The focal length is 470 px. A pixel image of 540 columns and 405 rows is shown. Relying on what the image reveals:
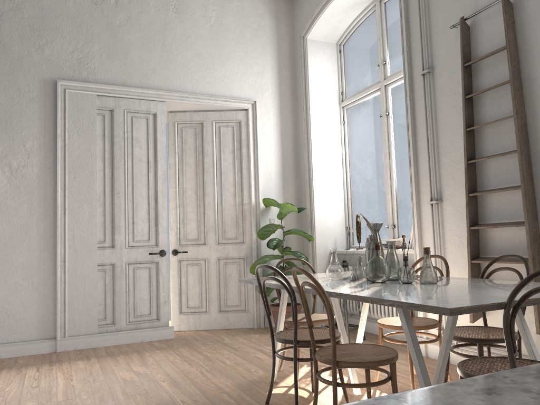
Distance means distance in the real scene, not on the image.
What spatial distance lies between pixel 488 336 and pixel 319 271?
319cm

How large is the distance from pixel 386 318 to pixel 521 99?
1853 mm

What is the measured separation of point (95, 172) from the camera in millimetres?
5251

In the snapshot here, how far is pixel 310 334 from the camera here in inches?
102

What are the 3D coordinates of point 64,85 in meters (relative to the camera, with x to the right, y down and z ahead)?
(-2.28, -1.34, 5.18)

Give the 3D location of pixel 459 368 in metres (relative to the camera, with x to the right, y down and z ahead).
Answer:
(0.86, 0.73, 2.12)

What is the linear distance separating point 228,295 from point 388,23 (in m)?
3.81

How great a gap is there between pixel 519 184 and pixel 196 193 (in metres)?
3.83

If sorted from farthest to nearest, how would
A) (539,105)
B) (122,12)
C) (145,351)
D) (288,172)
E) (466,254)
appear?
(288,172), (122,12), (145,351), (466,254), (539,105)

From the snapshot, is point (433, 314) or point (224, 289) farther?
point (224, 289)

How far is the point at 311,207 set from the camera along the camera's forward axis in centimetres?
603

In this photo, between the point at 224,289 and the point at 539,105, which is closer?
the point at 539,105

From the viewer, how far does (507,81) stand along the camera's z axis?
332 cm

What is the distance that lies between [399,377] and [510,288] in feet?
5.05

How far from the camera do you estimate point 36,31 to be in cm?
512

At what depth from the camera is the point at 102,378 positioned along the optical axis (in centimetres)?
381

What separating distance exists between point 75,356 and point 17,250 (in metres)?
1.26

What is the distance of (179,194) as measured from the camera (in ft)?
19.7

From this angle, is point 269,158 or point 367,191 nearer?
point 367,191

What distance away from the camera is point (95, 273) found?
516 centimetres

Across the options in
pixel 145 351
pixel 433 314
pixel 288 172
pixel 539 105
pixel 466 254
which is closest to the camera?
pixel 539 105

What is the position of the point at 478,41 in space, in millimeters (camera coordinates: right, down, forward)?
(1636, -1295, 3667)

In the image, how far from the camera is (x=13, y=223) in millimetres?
4867
